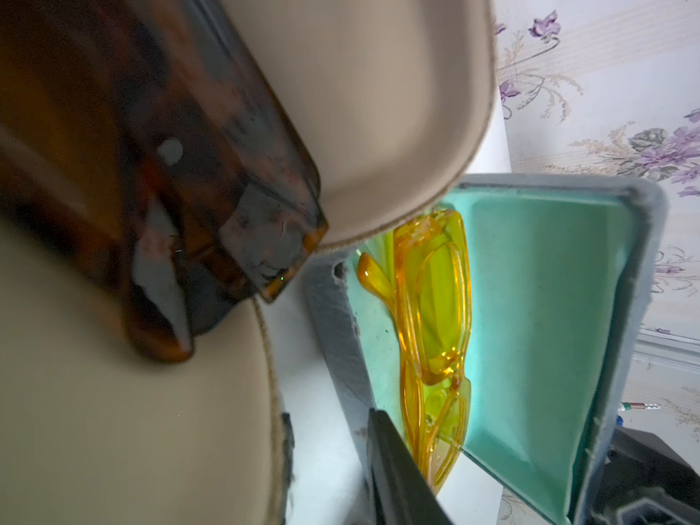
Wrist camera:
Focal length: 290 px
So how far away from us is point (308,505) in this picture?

11 cm

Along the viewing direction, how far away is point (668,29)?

21 cm

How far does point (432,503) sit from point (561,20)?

30 cm

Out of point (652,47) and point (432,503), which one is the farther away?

point (652,47)

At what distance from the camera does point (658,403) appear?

55 cm

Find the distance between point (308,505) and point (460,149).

13 cm

